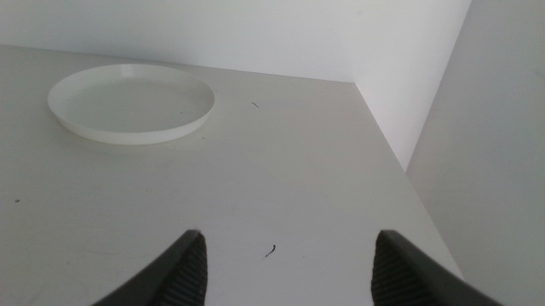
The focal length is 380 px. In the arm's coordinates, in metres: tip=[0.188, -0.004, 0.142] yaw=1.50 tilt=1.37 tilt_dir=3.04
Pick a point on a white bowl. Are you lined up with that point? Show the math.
White bowl: pixel (123, 104)
Where the gripper would land if it went straight down: below the picture
Error right in the picture ~ -0.175 m
Error up in the picture ~ 0.353 m
Picture right, in the arm's axes = (cos(yaw), sin(yaw)) = (cos(1.50), sin(1.50)) = (0.071, 0.997)
Picture up, in the arm's axes = (-sin(yaw), cos(yaw)) = (-0.997, 0.071)
Move = error right * picture right + error up * picture up = -0.175 * (0.071, 0.997) + 0.353 * (-0.997, 0.071) = (-0.364, -0.149) m
New position = tip + move = (0.188, -0.004) + (-0.364, -0.149) = (-0.176, -0.153) m
Distance to move = sqrt((-0.364)**2 + (-0.149)**2) = 0.393 m
Lined up (within 0.02 m)? 0.393 >= 0.02, so no
